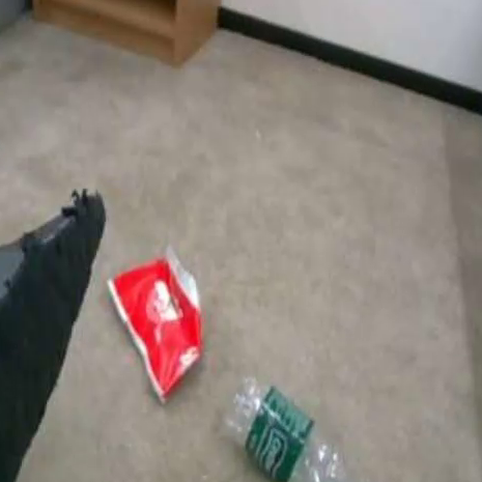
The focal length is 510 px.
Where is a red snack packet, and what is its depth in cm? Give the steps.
Position in the image: (159, 321)
Opposite edges: (141, 265), (189, 369)
Apparent size = √((189 − 141)² + (369 − 265)²) = 115 px
Physical size ≈ 14.6 cm
Depth = focal length × physical size / apparent size = 510 × 14.6 / 115 = 64.7 cm
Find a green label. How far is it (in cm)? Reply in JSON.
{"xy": [298, 455], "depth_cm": 52.2}
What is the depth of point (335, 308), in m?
0.75
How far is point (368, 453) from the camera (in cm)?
58.9
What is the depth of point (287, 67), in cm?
138.9
